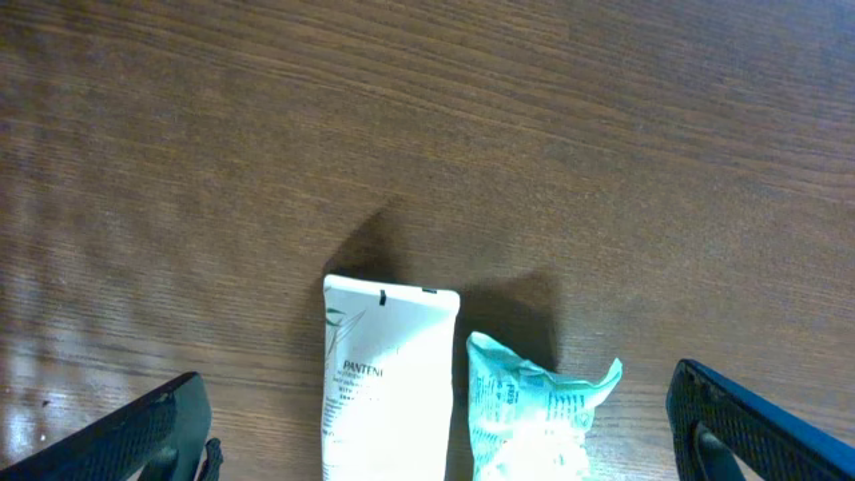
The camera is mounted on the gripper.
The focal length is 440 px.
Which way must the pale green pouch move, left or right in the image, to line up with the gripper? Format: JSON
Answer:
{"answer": "left"}
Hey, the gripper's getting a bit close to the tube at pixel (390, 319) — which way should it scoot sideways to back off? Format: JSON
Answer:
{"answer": "right"}
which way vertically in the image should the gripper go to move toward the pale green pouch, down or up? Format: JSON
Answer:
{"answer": "down"}
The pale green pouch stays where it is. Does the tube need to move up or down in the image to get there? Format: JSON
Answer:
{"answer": "down"}
